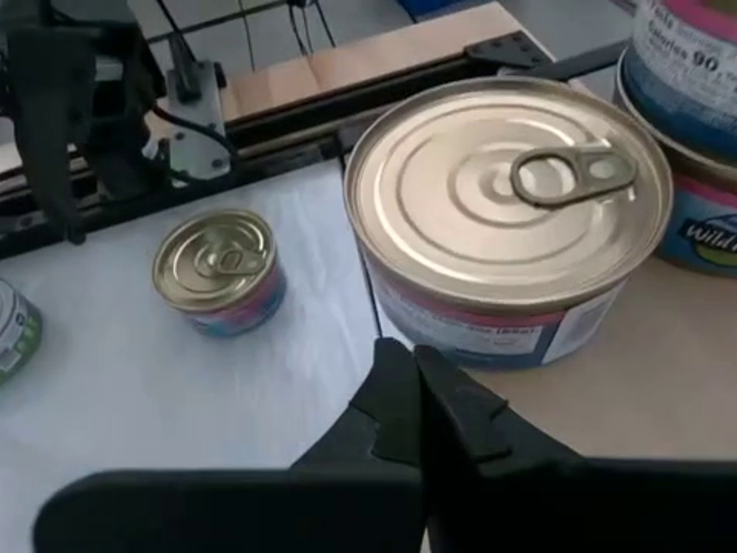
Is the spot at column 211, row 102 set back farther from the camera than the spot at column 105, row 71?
yes
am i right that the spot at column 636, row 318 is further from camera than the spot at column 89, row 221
no
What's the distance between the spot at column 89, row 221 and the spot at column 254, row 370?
214 millimeters
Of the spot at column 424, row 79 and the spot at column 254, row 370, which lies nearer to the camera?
the spot at column 254, row 370
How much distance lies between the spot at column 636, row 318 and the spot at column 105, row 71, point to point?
322 millimeters
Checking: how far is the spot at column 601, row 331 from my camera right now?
308 millimeters
